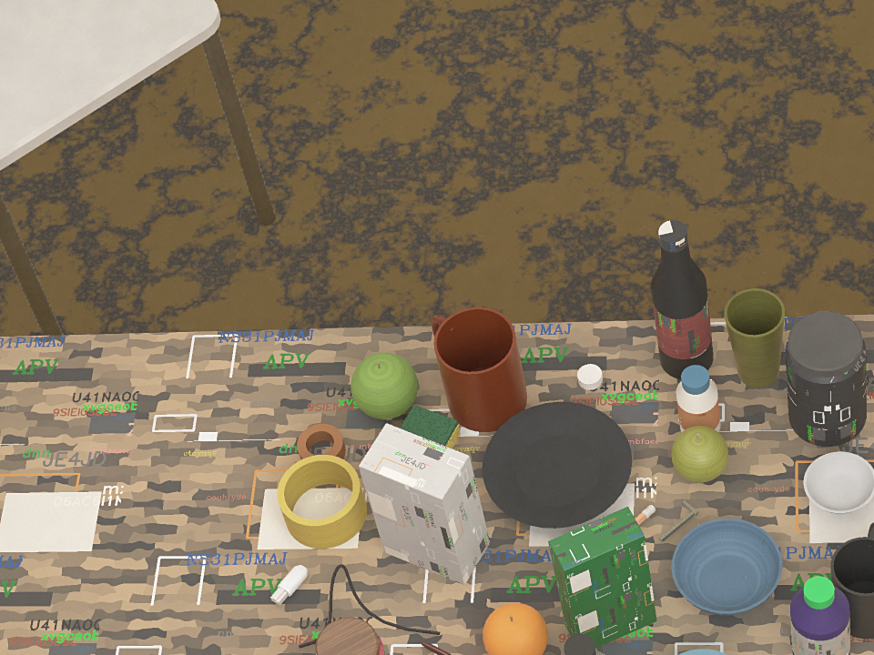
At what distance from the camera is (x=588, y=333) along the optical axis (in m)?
2.913

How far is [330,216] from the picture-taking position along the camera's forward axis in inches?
154.97

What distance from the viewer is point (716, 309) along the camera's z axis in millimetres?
3730

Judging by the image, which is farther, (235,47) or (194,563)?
(235,47)

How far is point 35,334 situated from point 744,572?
152.7cm

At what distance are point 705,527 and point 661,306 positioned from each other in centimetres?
24.4

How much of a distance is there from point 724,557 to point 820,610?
0.193 metres

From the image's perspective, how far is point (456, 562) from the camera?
8.874 feet

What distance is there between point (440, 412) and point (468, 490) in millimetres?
233

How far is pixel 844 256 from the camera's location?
3754 millimetres

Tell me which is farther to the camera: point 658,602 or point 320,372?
point 320,372

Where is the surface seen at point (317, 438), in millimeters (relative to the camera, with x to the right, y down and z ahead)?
(-134, 125, 2873)

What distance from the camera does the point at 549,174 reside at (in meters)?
3.924

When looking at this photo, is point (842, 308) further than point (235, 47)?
No

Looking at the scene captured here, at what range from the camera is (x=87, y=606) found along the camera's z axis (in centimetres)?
279.3

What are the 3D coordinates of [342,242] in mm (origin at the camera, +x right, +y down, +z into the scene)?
(-143, -130, 3902)

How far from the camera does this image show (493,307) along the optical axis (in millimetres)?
3790
